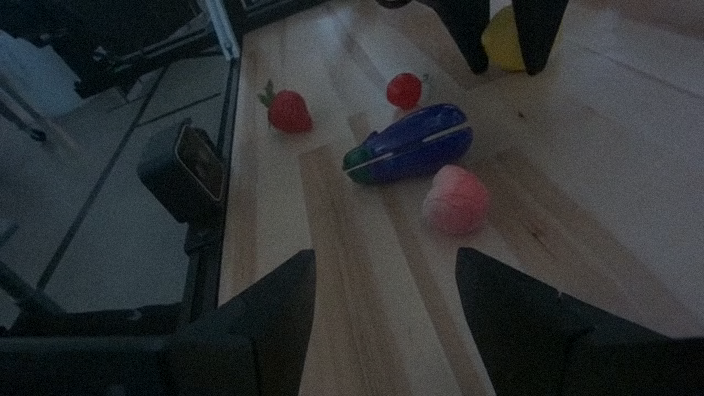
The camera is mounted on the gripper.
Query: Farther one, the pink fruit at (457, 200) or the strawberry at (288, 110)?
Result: the strawberry
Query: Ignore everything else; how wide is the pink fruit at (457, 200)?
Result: ~2.7 cm
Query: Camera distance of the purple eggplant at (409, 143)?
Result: ~19.1 cm
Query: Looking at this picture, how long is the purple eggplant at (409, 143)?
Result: ~7.1 cm
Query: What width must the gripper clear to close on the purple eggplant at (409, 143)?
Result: ~3.3 cm
